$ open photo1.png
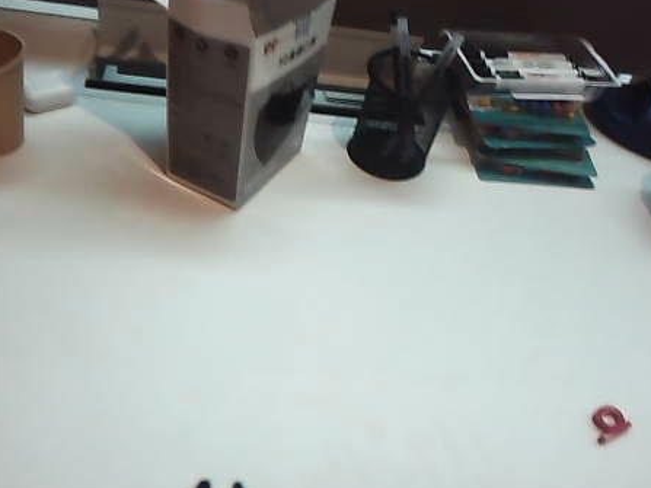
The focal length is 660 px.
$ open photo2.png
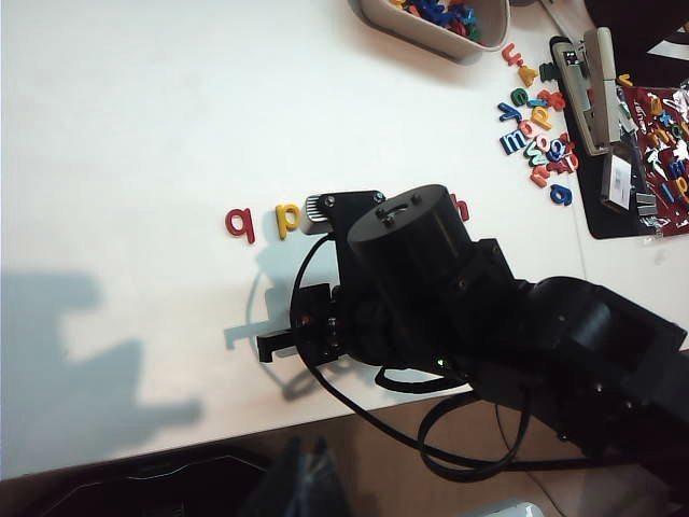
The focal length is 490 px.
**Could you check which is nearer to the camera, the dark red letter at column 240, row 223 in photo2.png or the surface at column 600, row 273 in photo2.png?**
the dark red letter at column 240, row 223 in photo2.png

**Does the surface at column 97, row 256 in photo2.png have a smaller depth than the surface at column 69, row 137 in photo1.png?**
yep

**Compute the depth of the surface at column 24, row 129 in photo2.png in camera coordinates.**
~0.382m

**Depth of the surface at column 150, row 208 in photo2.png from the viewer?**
~0.411m

